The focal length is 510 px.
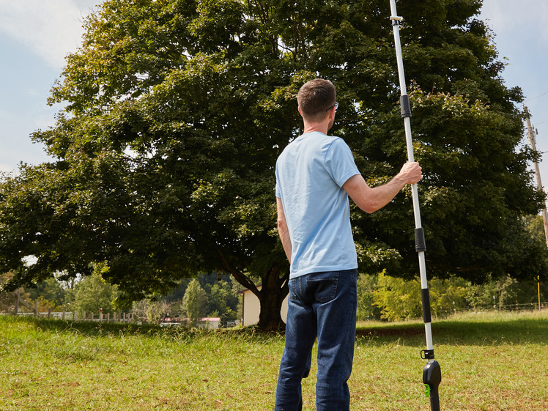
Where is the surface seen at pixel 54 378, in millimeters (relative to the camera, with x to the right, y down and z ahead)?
(-2677, 2118, 6723)

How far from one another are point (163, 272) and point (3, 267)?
437 cm

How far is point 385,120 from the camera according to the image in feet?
42.7

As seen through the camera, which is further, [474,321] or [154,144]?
[474,321]

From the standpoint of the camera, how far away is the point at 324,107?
3.14 meters

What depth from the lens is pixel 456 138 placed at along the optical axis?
12.4 m

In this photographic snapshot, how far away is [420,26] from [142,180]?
9.45m

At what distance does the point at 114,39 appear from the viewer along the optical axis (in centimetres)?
1793

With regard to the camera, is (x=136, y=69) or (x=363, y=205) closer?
(x=363, y=205)

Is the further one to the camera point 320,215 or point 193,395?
point 193,395

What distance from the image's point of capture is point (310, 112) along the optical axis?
10.4 ft

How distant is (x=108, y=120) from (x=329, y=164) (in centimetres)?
1303

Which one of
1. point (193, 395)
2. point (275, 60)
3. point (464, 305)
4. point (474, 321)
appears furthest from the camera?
point (464, 305)

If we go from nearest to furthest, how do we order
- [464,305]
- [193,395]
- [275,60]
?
[193,395]
[275,60]
[464,305]

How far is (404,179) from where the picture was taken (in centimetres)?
299

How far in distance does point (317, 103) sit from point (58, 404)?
13.2ft

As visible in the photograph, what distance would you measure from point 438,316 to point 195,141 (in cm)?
2088

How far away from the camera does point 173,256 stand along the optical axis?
14.9m

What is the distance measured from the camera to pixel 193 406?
5149mm

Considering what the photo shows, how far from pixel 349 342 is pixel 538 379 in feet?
14.9

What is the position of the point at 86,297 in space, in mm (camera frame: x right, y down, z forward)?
(-21438, 10514, 61963)

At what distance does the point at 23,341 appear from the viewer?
9.73m

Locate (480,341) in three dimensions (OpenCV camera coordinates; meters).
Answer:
(4.81, 3.15, 11.55)
